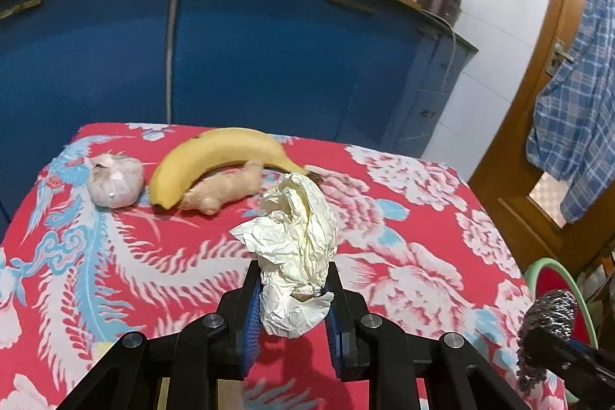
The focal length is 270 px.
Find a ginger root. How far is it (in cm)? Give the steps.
Location: (226, 190)
Edge pixels: (215, 173), (229, 202)
Size in pixels = √((229 - 215)² + (202 - 173)²) = 32 px
Actual size ≈ 2.7 cm
Depth = focal length · actual size / size in pixels = 270 · 2.7 / 32 = 22.8 cm
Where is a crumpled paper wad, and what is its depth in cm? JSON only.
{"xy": [296, 249], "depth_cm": 9.8}
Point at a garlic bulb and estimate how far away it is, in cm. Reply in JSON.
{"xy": [116, 186], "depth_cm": 18.1}
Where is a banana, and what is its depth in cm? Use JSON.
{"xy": [213, 153], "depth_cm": 24.0}
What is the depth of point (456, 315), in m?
0.186
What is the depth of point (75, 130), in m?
0.319
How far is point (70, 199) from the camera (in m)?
0.190
